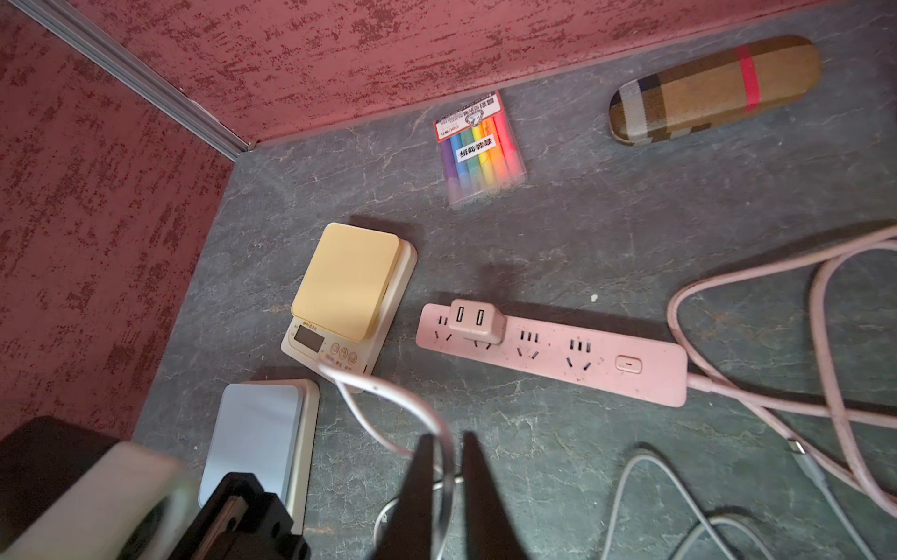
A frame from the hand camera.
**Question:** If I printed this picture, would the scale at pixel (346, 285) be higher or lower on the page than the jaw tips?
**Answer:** Higher.

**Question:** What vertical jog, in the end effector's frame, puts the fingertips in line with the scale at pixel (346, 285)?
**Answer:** 9.2cm down.

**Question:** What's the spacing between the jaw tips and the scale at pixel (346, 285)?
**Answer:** Approximately 31.0cm.

